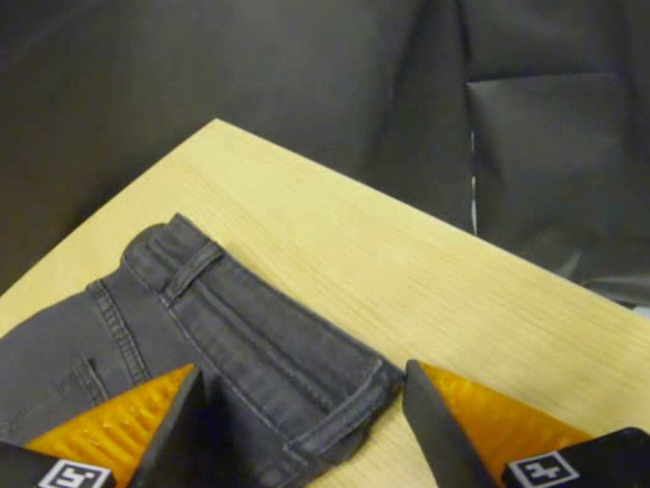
How far away from the viewer does the waistband at pixel (245,334) sit?
Answer: approx. 7.1 inches
So how far away from us is point (497,173) in this picture?
Answer: approx. 28.0 inches
Distance between point (285,12) and the waistband at pixel (245,334) please
Answer: approx. 16.2 inches
What's the camera depth reading for point (563,246)?
Answer: approx. 31.1 inches
Checking: how far is point (266,14) from point (284,37)?
Answer: approx. 1.5 inches
How much more distant than point (179,428) is point (109,252)?
Answer: approx. 8.1 inches
How far away from the viewer does point (284,37) sit?
Answer: approx. 16.5 inches
Say how far point (179,428) is from point (497,173).
Answer: approx. 28.9 inches
